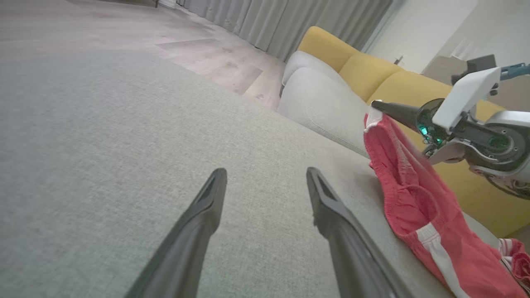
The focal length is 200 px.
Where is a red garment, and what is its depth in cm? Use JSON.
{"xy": [424, 215], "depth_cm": 25.5}
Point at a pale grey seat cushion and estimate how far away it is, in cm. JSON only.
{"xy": [321, 104], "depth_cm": 74.7}
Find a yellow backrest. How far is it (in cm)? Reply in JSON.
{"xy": [490, 213], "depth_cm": 63.9}
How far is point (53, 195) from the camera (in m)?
0.129
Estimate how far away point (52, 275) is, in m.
0.103
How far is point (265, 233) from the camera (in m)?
0.178
